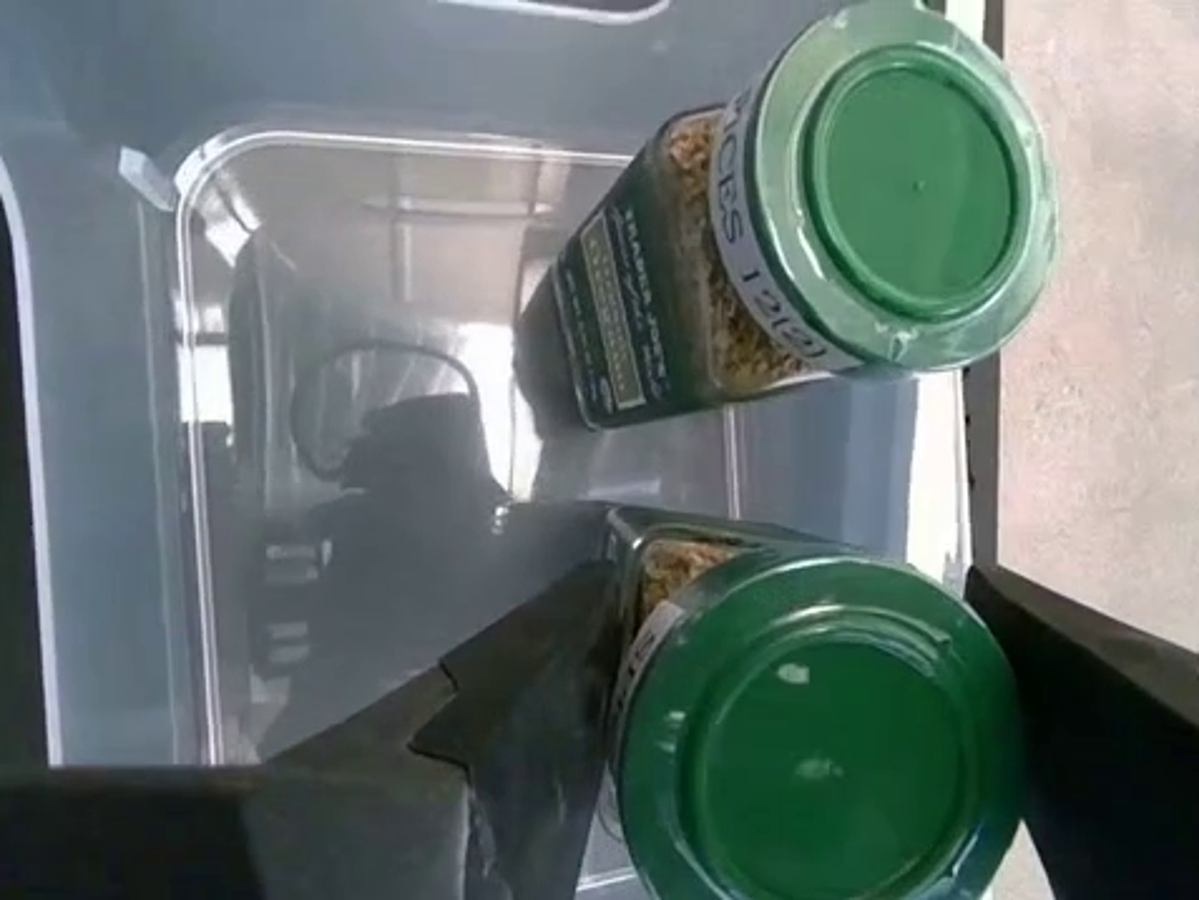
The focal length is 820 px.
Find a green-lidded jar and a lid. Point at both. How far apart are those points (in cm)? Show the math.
Green-lidded jar: at (813, 242), depth ≈ 9.0 cm
Lid: at (823, 745), depth ≈ 7.9 cm
Gap in the image plane ≈ 5.1 cm
Depth gap = 9.0 - 7.9 = 1.1 cm
Straight-line distance = sqrt(gap in the image plane^2 + depth gap^2) = sqrt(5.1^2 + 1.1^2) = 5.2 cm
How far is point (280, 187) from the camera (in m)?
0.172
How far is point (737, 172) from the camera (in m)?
0.090
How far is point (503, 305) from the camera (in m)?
0.187
